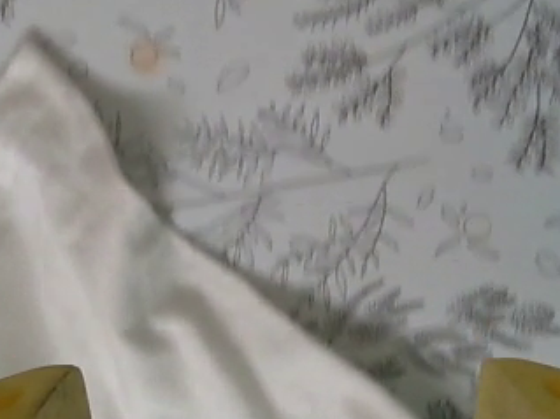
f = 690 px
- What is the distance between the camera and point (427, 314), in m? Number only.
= 0.217
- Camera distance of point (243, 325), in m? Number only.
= 0.224
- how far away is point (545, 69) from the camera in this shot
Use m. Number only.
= 0.200
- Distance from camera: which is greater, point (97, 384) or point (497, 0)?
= point (97, 384)
